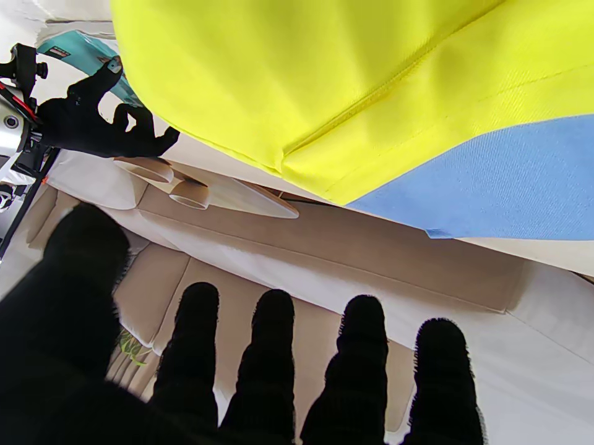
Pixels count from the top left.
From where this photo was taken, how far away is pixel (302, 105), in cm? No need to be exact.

Roughly 21 cm.

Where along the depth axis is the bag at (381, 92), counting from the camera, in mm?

Roughly 185 mm.

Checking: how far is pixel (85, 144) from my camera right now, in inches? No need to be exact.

Roughly 15 in.

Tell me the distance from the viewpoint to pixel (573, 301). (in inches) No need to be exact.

Roughly 19 in.

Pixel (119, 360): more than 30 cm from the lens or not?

Yes.

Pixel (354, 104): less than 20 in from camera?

Yes.

